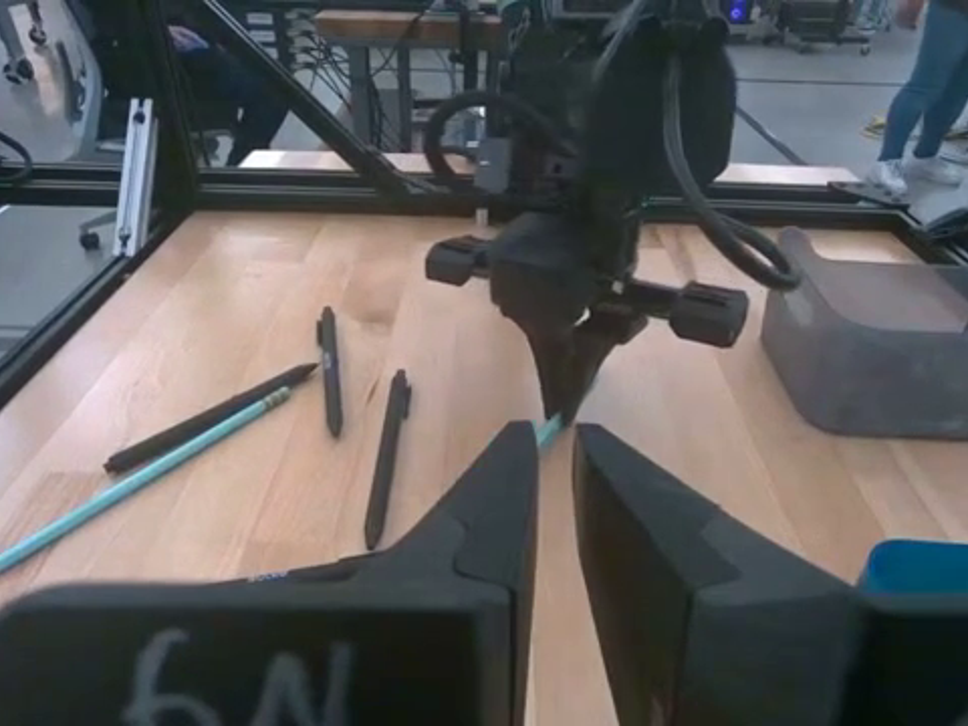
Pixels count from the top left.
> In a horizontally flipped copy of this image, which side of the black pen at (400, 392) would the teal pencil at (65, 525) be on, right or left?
right
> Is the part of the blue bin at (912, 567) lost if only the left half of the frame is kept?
yes
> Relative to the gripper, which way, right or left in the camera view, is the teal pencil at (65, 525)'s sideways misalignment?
left
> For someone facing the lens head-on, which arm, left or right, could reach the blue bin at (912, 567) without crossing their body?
left
